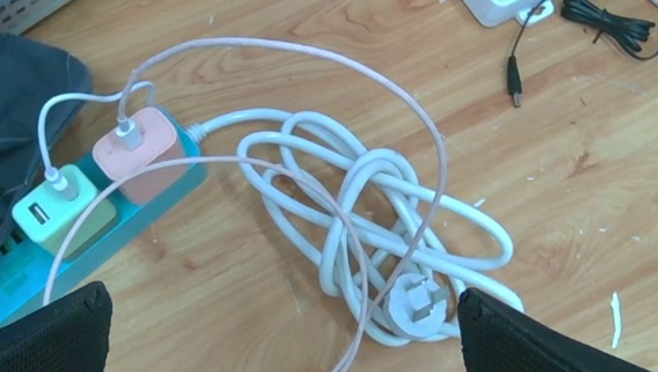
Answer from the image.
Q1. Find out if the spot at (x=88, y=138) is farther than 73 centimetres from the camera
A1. no

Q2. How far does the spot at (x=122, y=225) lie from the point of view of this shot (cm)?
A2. About 32.7 centimetres from the camera.

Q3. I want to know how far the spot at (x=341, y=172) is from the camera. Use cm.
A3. 37.8 centimetres, roughly.

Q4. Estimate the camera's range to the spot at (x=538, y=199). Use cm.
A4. 38.5 centimetres or so.

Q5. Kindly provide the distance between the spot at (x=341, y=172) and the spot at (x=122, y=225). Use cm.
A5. 14.0 centimetres

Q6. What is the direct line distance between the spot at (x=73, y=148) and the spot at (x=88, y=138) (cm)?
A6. Straight line: 1.1 centimetres.

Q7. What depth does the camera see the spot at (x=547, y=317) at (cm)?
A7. 36.0 centimetres from the camera.

